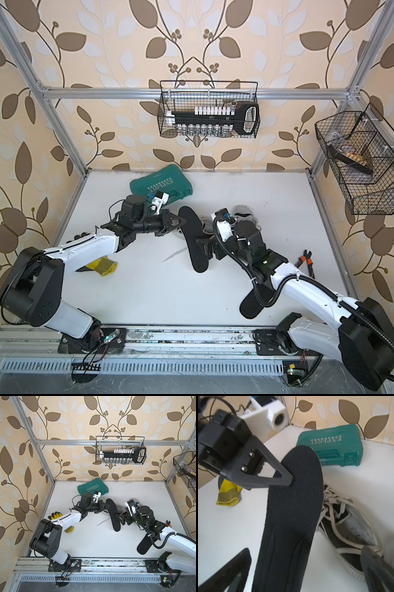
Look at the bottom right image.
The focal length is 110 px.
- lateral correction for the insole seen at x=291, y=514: left
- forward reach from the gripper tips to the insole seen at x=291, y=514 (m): 0.06
